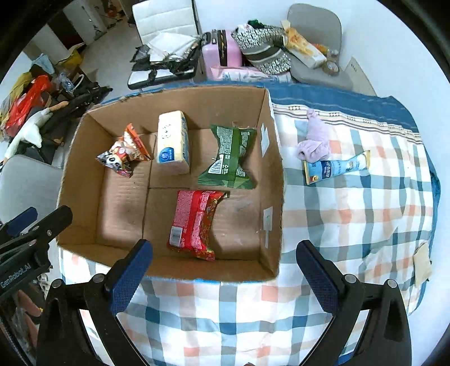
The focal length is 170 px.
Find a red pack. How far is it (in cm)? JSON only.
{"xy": [196, 206], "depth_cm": 24.5}
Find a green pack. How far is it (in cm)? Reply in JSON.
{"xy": [235, 141], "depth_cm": 25.4}
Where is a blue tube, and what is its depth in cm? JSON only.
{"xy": [322, 169], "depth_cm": 27.0}
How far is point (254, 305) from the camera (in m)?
0.240
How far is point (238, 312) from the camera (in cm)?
23.8
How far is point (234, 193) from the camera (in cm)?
28.0
